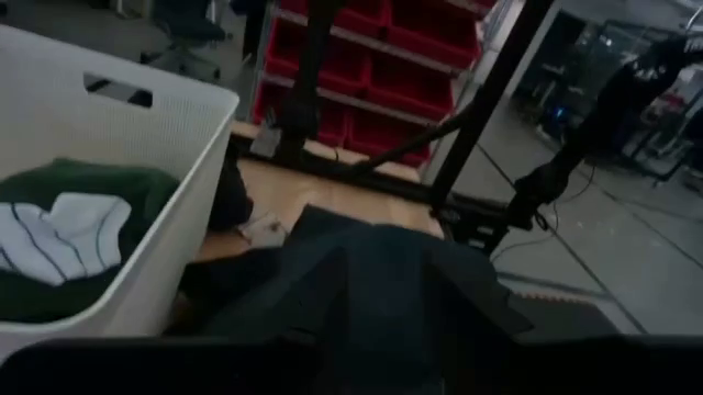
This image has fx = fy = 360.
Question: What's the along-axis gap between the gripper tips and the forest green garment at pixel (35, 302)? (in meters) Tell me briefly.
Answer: 0.126 m.

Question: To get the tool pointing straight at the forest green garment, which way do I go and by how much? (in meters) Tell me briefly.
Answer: 0.251 m to the left and 0.107 m down.

